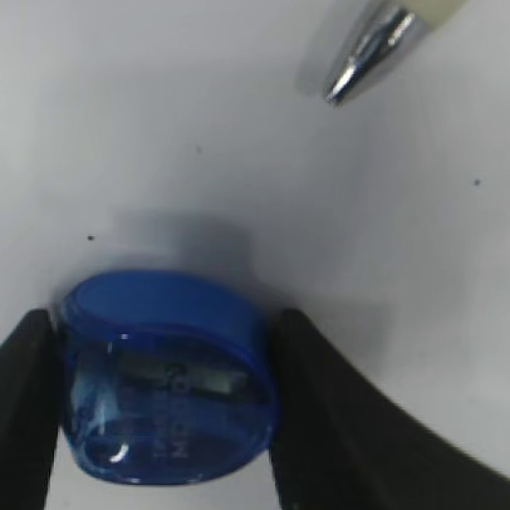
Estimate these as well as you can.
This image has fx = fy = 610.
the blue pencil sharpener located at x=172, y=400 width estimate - 3.5 cm
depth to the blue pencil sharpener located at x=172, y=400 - 10.5 cm
